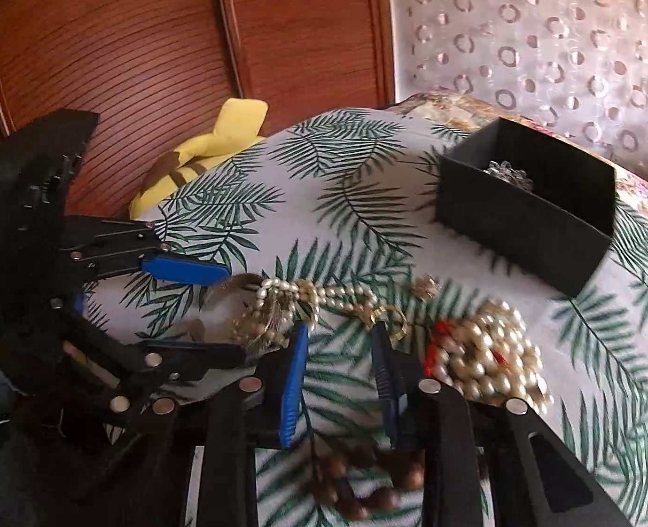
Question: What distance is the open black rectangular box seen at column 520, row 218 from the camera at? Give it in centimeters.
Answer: 14.7 cm

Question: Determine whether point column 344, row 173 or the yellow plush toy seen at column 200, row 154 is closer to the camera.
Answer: Point column 344, row 173

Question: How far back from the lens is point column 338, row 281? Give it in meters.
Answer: 0.187 m

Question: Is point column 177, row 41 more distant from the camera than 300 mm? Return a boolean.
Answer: True

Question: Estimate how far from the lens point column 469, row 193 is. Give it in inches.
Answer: 6.7 in

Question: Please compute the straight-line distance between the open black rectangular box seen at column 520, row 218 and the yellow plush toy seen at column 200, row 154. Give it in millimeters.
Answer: 593 mm

